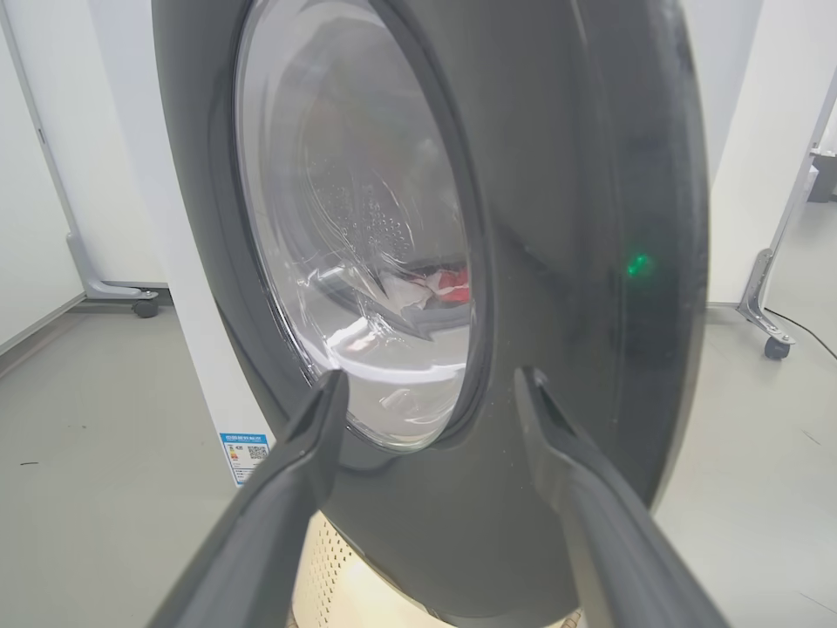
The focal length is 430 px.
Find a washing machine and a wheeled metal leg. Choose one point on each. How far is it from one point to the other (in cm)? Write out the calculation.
Washing machine: pixel (506, 201), depth ≈ 11.8 cm
Wheeled metal leg: pixel (751, 310), depth ≈ 108.2 cm
Offset across the image ≈ 81.0 cm
Depth offset = 108.2 - 11.8 = 96.4 cm
Total distance = √(offset across the image² + depth offset²) = √(81.0² + 96.4²) = 125.9 cm
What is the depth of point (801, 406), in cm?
85.5
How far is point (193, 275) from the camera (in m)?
0.460
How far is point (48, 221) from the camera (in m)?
0.984
